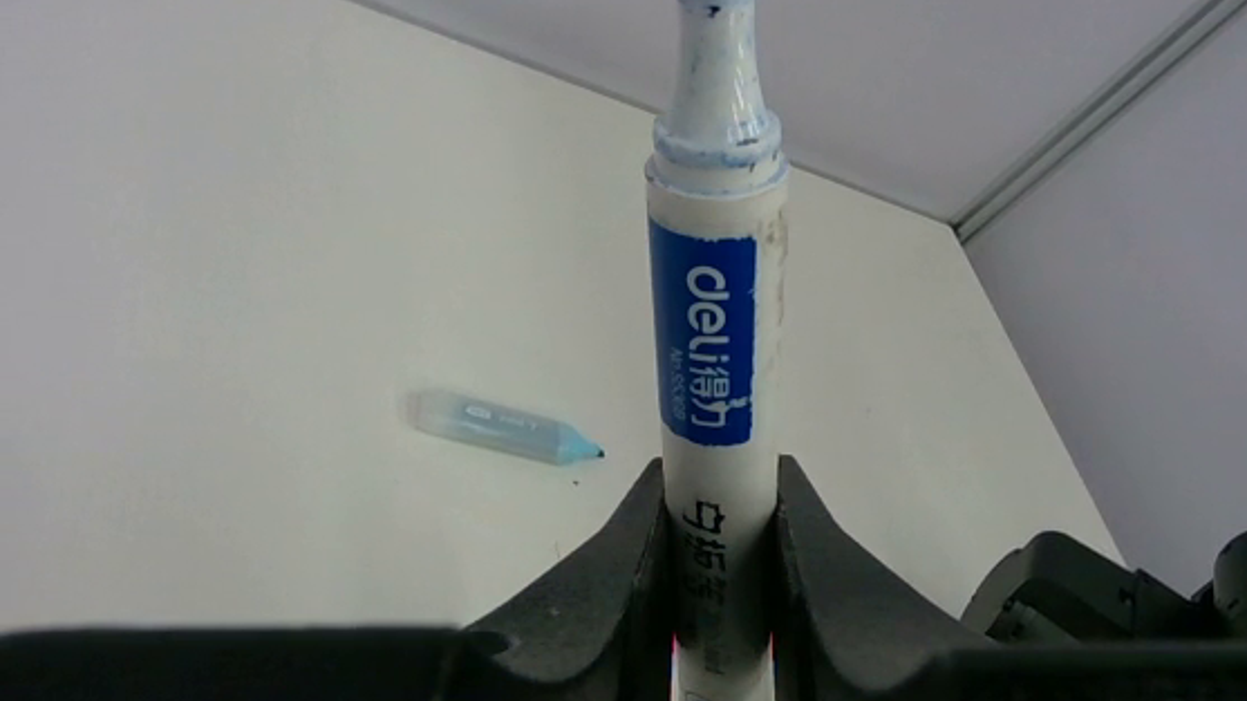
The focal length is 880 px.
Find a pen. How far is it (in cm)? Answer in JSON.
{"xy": [719, 162], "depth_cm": 8.7}
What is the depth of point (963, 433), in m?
0.755
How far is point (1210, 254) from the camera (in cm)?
84.0
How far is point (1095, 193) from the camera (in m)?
0.938
